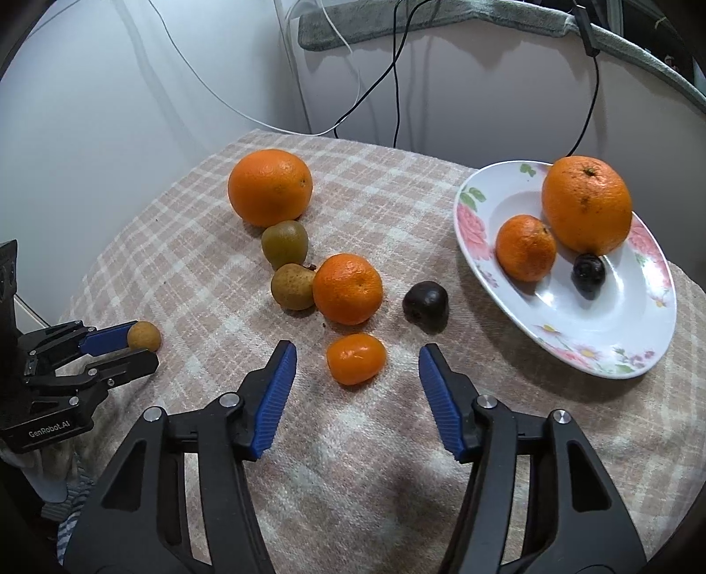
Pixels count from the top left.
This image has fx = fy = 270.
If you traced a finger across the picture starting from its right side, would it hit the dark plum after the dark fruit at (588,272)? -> yes
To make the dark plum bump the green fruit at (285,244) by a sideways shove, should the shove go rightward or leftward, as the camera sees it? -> leftward
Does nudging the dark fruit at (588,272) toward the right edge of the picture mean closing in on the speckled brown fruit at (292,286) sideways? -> no
